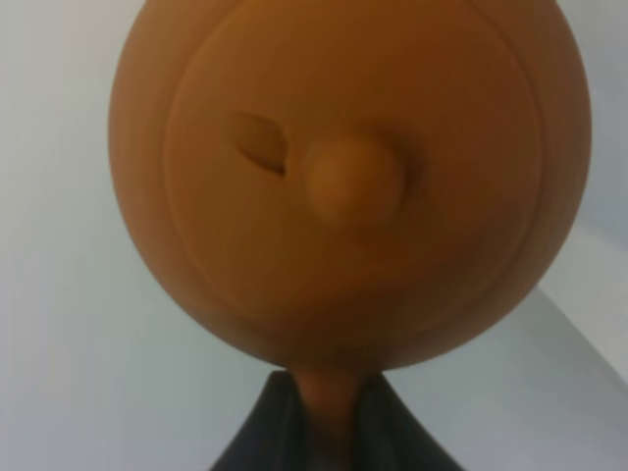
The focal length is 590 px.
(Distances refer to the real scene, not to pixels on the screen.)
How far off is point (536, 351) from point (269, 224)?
0.197m

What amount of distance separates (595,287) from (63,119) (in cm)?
21.8

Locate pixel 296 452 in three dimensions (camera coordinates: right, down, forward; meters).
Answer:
(-0.004, 0.035, 0.097)

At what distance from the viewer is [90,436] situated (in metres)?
0.265

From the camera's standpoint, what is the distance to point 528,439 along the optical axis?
0.827ft

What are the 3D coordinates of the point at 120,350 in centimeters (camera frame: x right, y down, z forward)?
(-8.6, 4.8, 25.8)

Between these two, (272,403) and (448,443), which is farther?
(448,443)

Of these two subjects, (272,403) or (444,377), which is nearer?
(272,403)

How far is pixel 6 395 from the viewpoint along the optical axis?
258mm

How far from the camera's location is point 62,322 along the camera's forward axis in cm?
25.2

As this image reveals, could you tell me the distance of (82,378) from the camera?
0.848 ft

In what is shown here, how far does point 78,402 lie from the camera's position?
0.855 feet

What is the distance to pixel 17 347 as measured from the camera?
0.254 meters

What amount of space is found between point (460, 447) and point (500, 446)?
0.055 ft

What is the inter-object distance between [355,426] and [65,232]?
0.598 feet

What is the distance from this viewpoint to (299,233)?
0.306 ft

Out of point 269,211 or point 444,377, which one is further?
point 444,377
